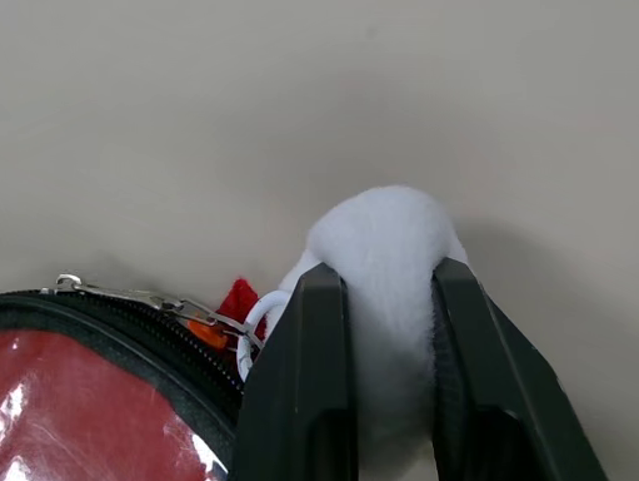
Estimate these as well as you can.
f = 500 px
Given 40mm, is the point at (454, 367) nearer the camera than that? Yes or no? No.
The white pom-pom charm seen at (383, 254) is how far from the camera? It's about 82mm away.
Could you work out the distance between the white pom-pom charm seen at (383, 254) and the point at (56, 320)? About 107mm.
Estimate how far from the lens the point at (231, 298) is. It's about 151mm away.
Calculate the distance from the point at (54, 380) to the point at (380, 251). About 110mm.
